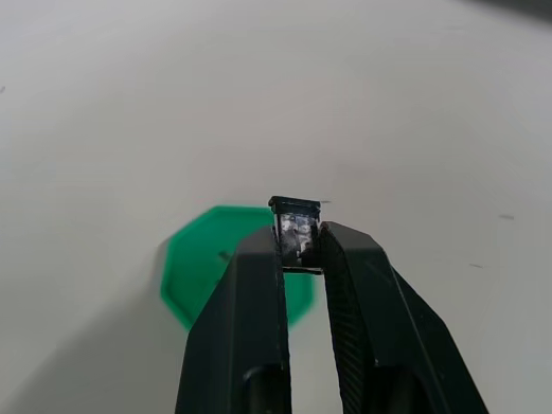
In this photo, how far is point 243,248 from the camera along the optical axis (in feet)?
0.27

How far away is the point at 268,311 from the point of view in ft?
0.22

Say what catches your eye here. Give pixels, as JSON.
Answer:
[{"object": "flat green disc", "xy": [219, 269]}]

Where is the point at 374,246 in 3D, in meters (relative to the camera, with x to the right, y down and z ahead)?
(0.019, 0.008, 0.082)

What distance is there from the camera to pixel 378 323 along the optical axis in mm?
66

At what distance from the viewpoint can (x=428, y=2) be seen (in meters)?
0.26

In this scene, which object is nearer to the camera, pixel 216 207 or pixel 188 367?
pixel 188 367

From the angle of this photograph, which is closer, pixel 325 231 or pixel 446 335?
pixel 446 335

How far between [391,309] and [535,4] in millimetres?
250

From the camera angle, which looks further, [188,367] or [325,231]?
[325,231]

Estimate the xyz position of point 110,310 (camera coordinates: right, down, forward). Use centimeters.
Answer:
(-5.4, 3.4, 13.5)

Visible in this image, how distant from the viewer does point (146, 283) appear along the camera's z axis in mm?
140

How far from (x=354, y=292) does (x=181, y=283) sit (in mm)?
82

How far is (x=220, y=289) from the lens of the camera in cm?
7.3

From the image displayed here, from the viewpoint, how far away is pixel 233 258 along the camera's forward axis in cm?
7.8

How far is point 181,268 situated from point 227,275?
7.2cm

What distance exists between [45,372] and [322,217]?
0.10 metres

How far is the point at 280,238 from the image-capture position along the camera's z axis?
103 mm
